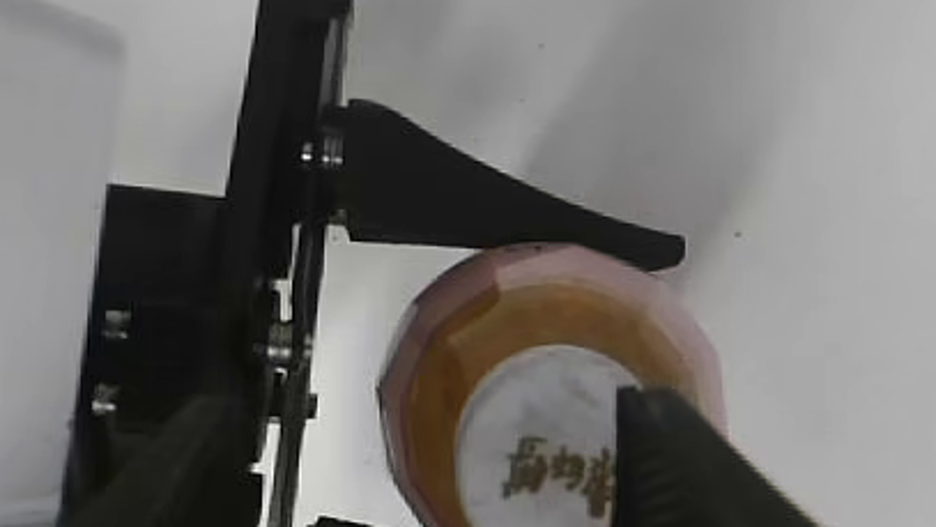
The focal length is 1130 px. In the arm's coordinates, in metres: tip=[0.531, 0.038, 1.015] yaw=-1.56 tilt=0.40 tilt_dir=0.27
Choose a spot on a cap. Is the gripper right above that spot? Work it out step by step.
Cap: pixel (557, 472)
Where the gripper would land: (447, 430)
Offset right in the picture: about 0.014 m
Offset up in the picture: about -0.004 m
Picture right, in the arm's axes = (cos(yaw), sin(yaw)) = (cos(-1.56), sin(-1.56)) = (0.011, -1.000)
Picture up, in the arm's axes = (-sin(yaw), cos(yaw)) = (1.000, 0.011)
Move = offset right * picture right + offset up * picture up = 0.014 * (0.011, -1.000) + (-0.004) * (1.000, 0.011) = (-0.004, -0.014) m
Goal = tip + move = (0.531, 0.038) + (-0.004, -0.014) = (0.527, 0.024) m
Length of the move = sqrt((-0.004)^2 + (-0.014)^2) = 0.015 m
Lined up (within 0.02 m)? 0.015 < 0.02, so yes
